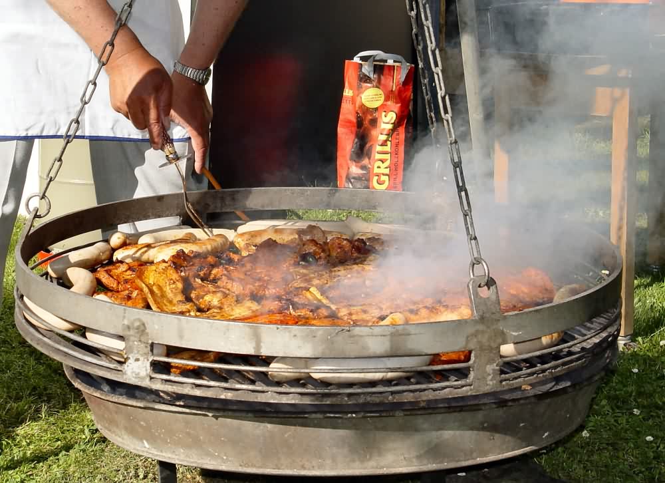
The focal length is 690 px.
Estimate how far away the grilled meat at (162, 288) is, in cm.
239.4
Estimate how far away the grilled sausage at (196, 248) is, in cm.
284.4
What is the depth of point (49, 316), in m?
2.24
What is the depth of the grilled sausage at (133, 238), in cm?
303.1
